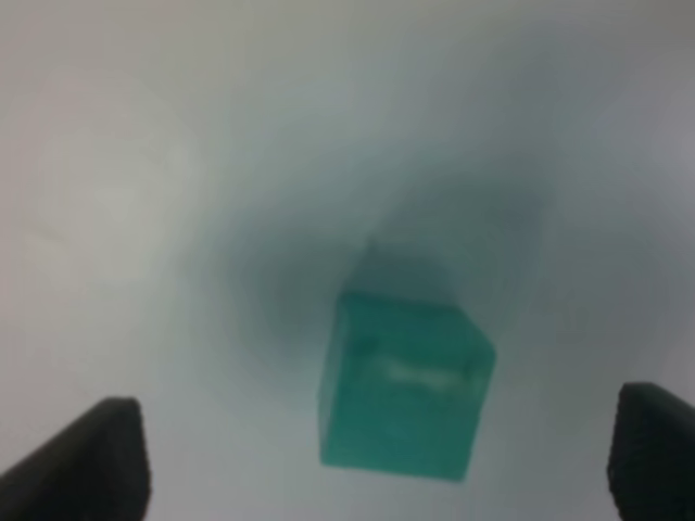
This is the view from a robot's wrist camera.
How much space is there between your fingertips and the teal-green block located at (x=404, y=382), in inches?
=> 2.0in
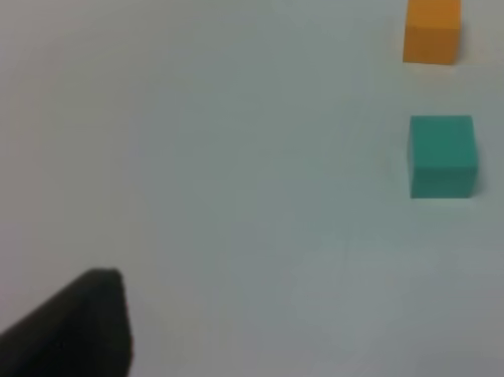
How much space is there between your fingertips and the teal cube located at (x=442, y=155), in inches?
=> 10.8in
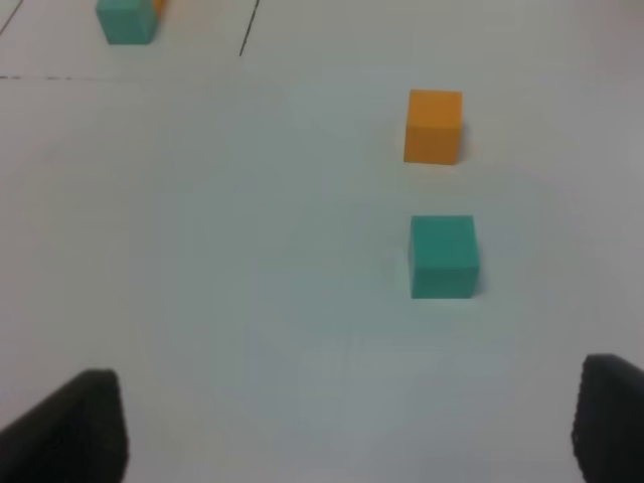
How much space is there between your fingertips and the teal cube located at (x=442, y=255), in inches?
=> 10.8in
